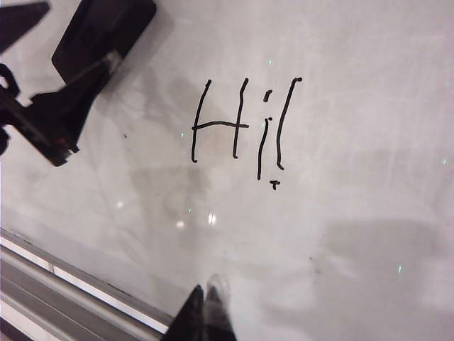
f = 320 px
* **the eraser at 107,32 lateral offset relative to the gripper:** left: 11 centimetres
* **the whiteboard at 354,213 forward offset from the fingertips along the tool axis:** 14 centimetres
* **up/down move to align with the eraser at 107,32 (tool frame):** up: 3 centimetres
* **lateral correction for the whiteboard at 354,213:** right
* **gripper advance to level with the eraser at 107,32:** 25 centimetres
